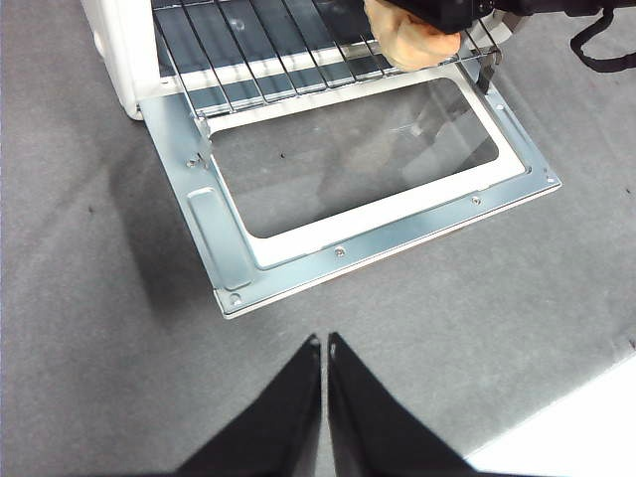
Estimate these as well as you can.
Operator: What's the offset between my fingertips and the bread, per axis of my own frame in meters? Just the number. Use signs: + is right and up and forward.
Robot: (0.058, 0.087, 0.208)
